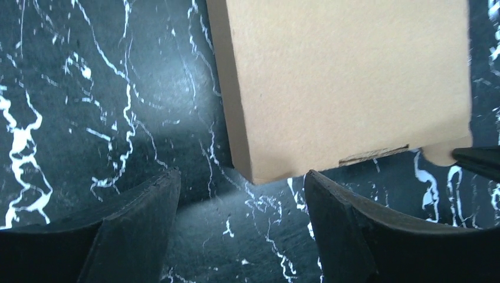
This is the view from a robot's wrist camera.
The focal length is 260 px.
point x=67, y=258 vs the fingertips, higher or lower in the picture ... lower
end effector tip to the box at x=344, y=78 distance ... 91mm
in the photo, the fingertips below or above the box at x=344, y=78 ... below
